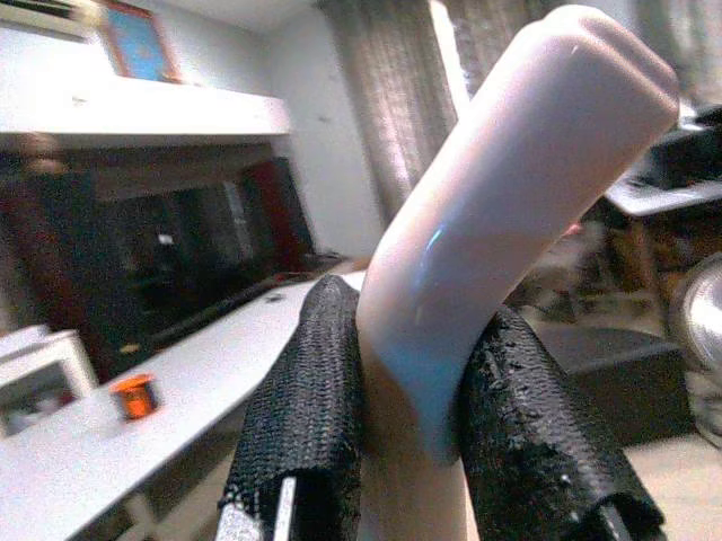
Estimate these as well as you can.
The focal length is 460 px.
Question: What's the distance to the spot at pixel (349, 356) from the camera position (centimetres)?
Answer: about 7.0 centimetres

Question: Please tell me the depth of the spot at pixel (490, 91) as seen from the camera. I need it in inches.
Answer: about 2.8 inches

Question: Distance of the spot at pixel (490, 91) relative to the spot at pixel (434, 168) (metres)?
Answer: about 0.014 metres

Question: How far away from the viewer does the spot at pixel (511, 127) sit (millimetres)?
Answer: about 66 millimetres

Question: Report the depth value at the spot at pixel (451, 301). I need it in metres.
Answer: about 0.069 metres

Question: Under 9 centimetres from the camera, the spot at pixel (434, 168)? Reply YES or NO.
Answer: YES

